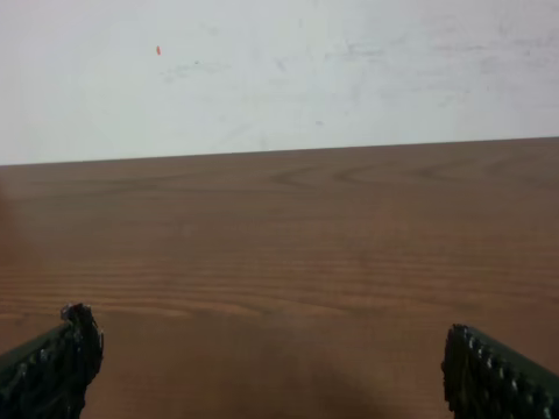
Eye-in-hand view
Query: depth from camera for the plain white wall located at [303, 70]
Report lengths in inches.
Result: 21.9
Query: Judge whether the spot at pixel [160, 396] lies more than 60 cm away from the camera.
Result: No.
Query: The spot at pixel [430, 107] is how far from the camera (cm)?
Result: 57.5
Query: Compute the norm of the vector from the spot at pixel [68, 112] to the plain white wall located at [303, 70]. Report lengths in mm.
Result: 384
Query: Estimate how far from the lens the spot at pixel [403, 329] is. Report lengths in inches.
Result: 11.7
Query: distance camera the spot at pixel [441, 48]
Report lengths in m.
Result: 0.533
